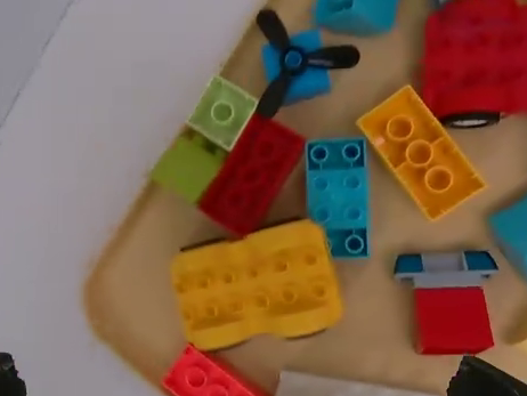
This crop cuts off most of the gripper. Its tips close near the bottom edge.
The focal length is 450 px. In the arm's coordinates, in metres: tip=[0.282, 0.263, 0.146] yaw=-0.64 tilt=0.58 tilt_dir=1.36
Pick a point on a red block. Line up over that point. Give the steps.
Red block: pixel (453, 323)
Going straight down, the gripper lands at: (305, 302)
Offset right in the image ≈ 0.071 m
Offset up in the image ≈ -0.010 m
Image right, in the arm's axes = (cos(yaw), sin(yaw)) = (cos(-0.64), sin(-0.64)) = (0.802, -0.597)
Image up, in the arm's axes = (-sin(yaw), cos(yaw)) = (0.597, 0.802)
Move = offset right · image right + offset up · image up = 0.071 · (0.802, -0.597) + (-0.010) · (0.597, 0.802) = (0.051, -0.050) m
Target = tip + move = (0.282, 0.263) + (0.051, -0.050) = (0.333, 0.213) m
Distance to move = √(0.051² + (-0.050)²) = 0.071 m
Already lined up (within 0.02 m)? 0.071 ≥ 0.02, so no
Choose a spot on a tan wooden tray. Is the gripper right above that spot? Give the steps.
Tan wooden tray: pixel (114, 284)
Going straight down, the gripper lands at: (305, 302)
Offset right in the image ≈ -0.129 m
Offset up in the image ≈ 0.004 m
Image right, in the arm's axes = (cos(yaw), sin(yaw)) = (cos(-0.64), sin(-0.64)) = (0.802, -0.597)
Image up, in the arm's axes = (-sin(yaw), cos(yaw)) = (0.597, 0.802)
Move = offset right · image right + offset up · image up = -0.129 · (0.802, -0.597) + 0.004 · (0.597, 0.802) = (-0.101, 0.080) m
Target = tip + move = (0.282, 0.263) + (-0.101, 0.080) = (0.181, 0.343) m
Distance to move = √((-0.101)² + 0.080²) = 0.129 m
Lined up (within 0.02 m)? 0.129 ≥ 0.02, so no
